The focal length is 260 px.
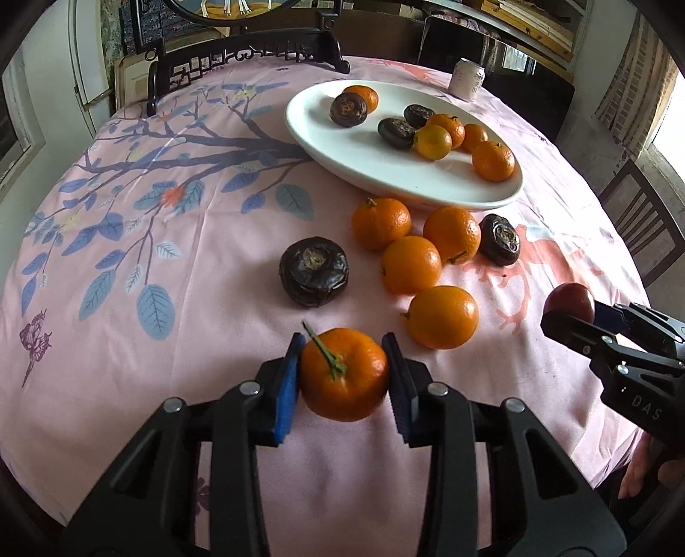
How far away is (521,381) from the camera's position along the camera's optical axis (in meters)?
0.132

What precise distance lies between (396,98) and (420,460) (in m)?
0.383

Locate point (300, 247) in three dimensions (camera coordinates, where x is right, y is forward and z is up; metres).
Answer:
(-0.024, 0.146, 0.013)

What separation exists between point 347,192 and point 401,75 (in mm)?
447

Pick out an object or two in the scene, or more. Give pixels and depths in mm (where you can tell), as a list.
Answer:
- white oval plate (342, 158)
- orange tangerine (344, 374): 91 mm

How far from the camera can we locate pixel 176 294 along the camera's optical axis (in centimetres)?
13.9

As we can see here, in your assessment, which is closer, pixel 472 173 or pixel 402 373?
pixel 402 373

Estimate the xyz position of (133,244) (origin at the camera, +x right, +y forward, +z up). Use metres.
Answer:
(-0.161, 0.155, 0.021)

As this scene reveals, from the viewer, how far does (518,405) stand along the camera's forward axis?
2.40 inches

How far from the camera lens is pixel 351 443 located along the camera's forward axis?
0.108 metres

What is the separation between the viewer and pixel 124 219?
167 mm

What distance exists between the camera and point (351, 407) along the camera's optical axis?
0.088 metres

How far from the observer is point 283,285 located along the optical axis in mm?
141

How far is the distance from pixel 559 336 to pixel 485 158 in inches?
7.03

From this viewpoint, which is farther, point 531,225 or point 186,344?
point 531,225

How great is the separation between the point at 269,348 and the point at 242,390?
5.7 centimetres

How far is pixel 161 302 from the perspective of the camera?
0.442 ft
